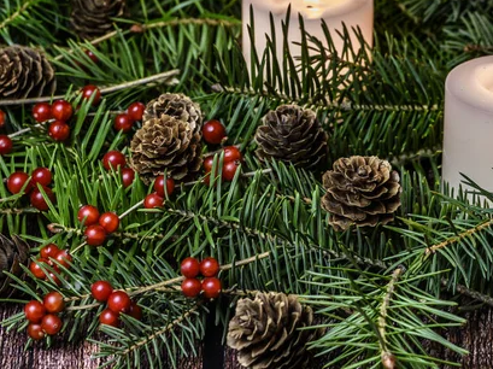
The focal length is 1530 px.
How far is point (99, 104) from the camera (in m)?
0.800
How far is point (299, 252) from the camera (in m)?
0.691
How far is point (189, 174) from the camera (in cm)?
73.1
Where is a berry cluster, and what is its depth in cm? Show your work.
Pixel: (115, 304)
Edges: (92, 286), (139, 320)
Apparent span = √((139 − 92)² + (320 − 286)²) = 58 px
Physical span ≈ 2.5 cm
Distance = focal length × physical span / apparent span = 1530 × 2.5 / 58 = 65.9 cm
